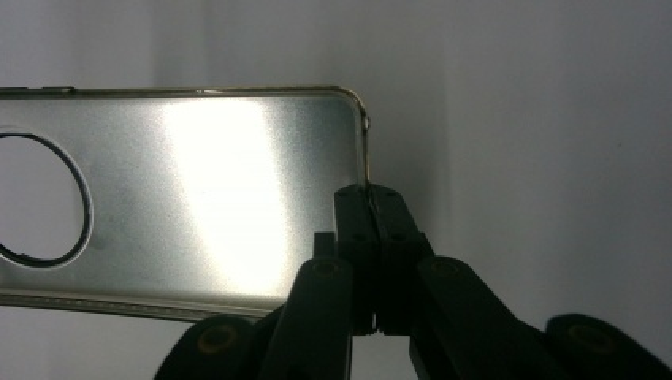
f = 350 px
In this photo, of the spot at (268, 57) and the case at (205, 206), the more distant one is the spot at (268, 57).
The spot at (320, 32) has a depth from the camera of 0.162 meters.
The camera is separated from the spot at (587, 290) by 0.132 meters.
